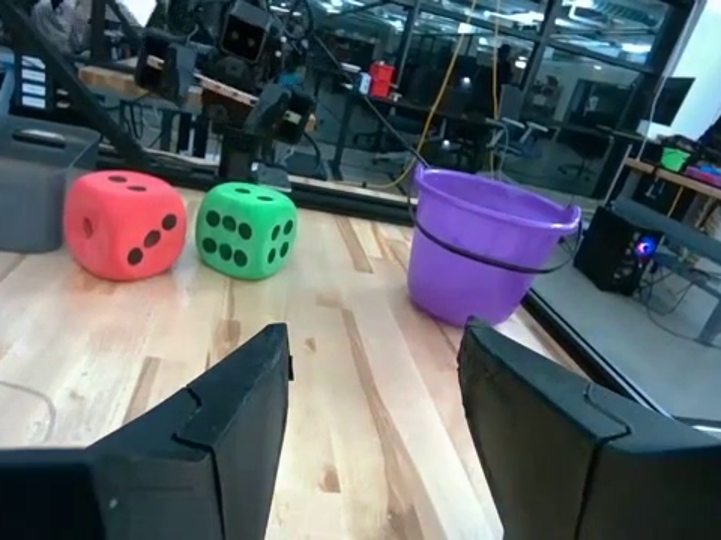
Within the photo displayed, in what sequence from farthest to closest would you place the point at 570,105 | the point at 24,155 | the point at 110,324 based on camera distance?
the point at 570,105 > the point at 24,155 > the point at 110,324

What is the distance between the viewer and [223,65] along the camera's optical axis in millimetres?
510

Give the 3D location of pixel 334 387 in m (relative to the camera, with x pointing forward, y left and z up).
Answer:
(0.374, 0.021, -0.090)

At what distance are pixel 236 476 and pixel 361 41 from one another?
14.525ft

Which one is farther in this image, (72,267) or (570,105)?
(570,105)

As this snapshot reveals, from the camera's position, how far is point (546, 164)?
4.822 metres

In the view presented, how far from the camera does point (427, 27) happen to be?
408.8 cm

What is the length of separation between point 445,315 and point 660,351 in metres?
2.659

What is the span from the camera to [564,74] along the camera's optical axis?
4548 millimetres

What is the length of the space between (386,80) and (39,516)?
3904 mm

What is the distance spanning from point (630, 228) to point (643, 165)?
0.542 meters

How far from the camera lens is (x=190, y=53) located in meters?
0.485

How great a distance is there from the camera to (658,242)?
319.1cm

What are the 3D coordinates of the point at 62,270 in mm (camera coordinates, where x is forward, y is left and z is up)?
(422, 269, -1)

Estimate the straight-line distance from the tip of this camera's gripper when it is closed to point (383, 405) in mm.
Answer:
275

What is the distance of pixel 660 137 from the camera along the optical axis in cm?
350.5

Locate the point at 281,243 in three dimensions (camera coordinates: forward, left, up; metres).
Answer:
(0.496, 0.081, 0.027)

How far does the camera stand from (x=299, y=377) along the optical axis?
375 mm

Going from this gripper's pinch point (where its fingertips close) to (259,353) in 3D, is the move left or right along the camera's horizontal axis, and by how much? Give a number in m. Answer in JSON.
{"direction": "left", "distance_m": 0.023}

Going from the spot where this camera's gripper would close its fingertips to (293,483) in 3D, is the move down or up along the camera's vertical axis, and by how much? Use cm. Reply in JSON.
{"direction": "down", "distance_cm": 10.8}

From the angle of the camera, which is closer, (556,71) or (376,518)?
(376,518)

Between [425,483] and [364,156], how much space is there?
440.4cm

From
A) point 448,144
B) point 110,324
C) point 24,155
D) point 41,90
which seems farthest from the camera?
point 448,144

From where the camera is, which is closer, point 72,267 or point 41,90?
point 72,267

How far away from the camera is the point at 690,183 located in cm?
302.4

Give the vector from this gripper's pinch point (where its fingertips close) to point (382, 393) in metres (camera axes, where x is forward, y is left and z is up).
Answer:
(0.274, -0.012, -0.079)

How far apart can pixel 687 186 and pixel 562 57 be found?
79.65 inches
